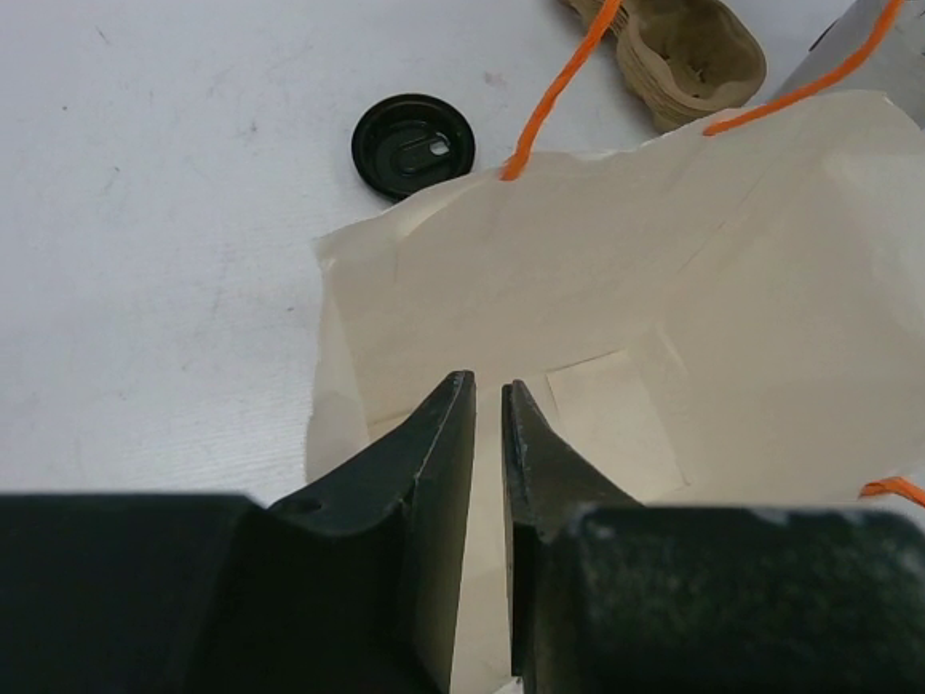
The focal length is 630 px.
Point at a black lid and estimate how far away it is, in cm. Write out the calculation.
Pixel: (412, 143)
Edge pixels: (355, 164), (466, 120)
Size in the image = √((466 − 355)² + (164 − 120)²) = 119 px
Physical size ≈ 9.0 cm
Distance = focal length × physical size ÷ size in the image = 630 × 9.0 ÷ 119 = 47.6 cm
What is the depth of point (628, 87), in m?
0.545
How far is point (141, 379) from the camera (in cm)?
39.3
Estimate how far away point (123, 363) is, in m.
0.394
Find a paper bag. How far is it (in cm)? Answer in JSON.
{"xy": [679, 319], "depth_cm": 39.3}
